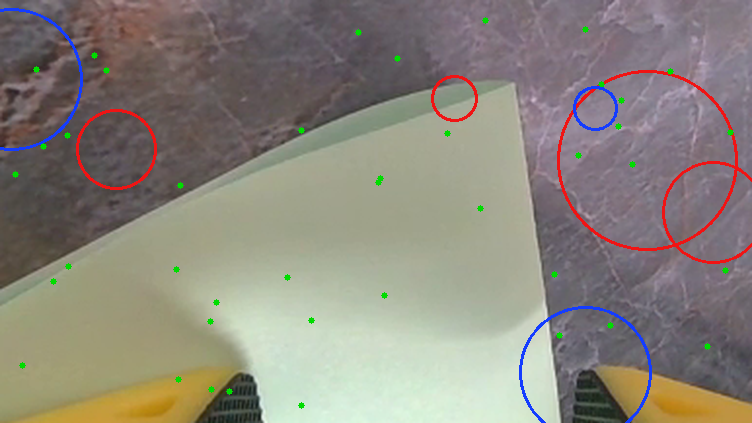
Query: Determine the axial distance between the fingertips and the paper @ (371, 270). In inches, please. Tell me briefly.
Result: Something like 0.3 inches.
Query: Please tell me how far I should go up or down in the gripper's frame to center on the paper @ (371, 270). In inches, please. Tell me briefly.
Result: Looks like 0.5 inches up.
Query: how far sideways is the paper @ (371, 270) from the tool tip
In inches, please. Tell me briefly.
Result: About 0.2 inches to the left.
